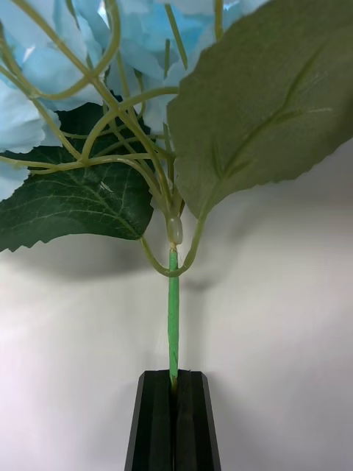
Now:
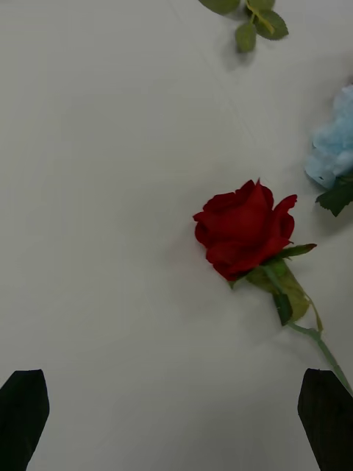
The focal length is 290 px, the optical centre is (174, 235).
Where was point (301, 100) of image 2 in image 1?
out of view
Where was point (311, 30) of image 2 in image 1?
out of view
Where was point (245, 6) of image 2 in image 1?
out of view
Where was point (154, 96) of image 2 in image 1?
out of view
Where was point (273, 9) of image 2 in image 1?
out of view
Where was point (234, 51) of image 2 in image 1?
out of view
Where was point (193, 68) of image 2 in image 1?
out of view
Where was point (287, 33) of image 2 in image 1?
out of view
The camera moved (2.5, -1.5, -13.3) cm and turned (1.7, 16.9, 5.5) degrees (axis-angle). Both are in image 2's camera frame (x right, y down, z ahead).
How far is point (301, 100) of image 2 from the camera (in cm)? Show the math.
In image 1: out of view, so can't triangulate
Depth ≈ 32.3 cm
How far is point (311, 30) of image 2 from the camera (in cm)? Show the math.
In image 1: out of view, so can't triangulate
Depth ≈ 35.0 cm
